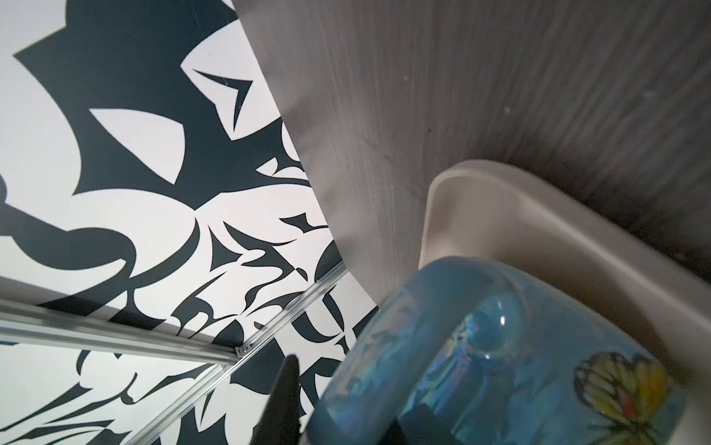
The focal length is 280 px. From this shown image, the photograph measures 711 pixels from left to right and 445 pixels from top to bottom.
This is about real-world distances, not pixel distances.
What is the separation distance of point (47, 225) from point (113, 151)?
113 millimetres

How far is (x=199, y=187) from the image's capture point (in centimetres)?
39.0

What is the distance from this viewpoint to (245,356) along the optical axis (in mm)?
771

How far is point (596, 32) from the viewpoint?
63mm

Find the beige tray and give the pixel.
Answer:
(519, 212)

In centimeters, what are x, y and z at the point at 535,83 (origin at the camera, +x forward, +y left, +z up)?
(8.0, -5.0, 3.6)

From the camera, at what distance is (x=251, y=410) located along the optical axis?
72.8 cm

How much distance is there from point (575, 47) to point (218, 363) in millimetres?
830

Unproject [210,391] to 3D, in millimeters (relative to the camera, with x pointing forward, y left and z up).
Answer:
(761, 411, -448)

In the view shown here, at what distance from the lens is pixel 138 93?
0.909ft

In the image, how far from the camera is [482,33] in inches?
3.26

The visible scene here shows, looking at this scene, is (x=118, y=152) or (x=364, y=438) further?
(x=118, y=152)

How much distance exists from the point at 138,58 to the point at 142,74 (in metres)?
0.015

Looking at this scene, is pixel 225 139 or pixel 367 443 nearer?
pixel 367 443

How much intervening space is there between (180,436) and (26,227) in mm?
702

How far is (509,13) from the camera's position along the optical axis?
7.4cm

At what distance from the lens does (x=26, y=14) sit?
7.91 inches

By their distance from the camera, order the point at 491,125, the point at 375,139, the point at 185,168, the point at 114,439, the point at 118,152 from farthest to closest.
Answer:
the point at 114,439, the point at 185,168, the point at 118,152, the point at 375,139, the point at 491,125
